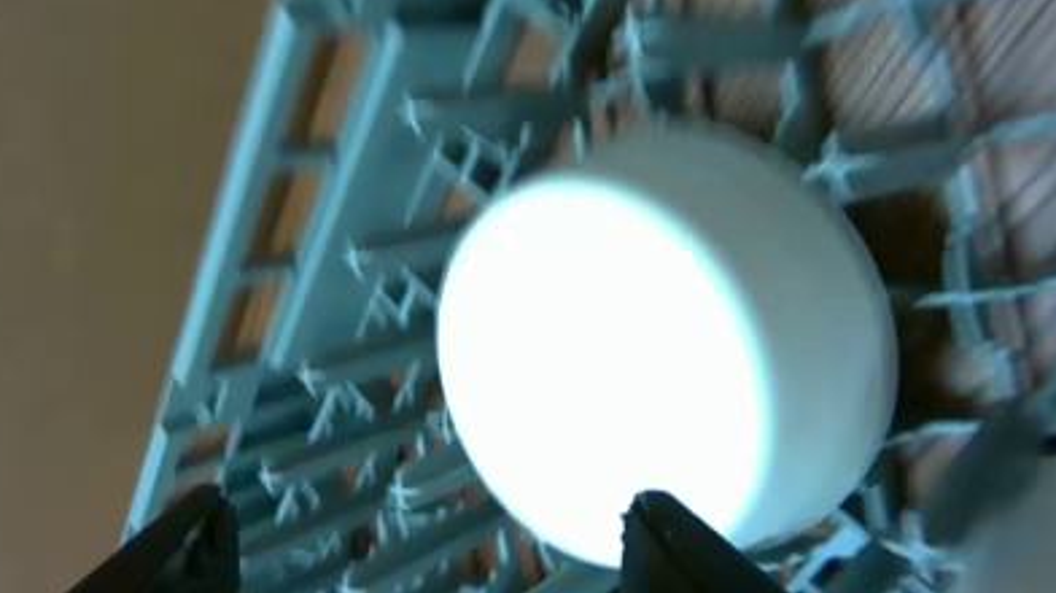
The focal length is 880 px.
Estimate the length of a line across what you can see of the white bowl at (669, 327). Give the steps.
Actual size ≈ 11.2 cm
Edge pixels: (453, 420), (880, 277)
Apparent size = sqrt((880 - 453)^2 + (420 - 277)^2) = 450 px
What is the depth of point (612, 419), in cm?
20.0
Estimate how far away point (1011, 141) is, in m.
0.222
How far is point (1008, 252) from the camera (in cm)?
22.3
